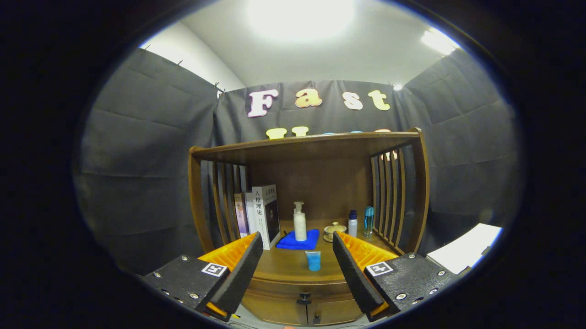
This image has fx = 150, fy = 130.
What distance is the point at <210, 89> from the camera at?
111.3 centimeters.

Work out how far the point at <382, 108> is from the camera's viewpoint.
103.2 centimeters.

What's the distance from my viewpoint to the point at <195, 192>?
30.4 centimeters.

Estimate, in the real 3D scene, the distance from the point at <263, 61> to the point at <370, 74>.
191.0 centimeters.

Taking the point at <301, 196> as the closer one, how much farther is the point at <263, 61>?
132.4 centimeters.

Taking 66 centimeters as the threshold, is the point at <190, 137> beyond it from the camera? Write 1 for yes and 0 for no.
1

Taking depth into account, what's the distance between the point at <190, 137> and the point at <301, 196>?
92.2 centimeters.

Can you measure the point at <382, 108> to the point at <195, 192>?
140.2 centimeters.

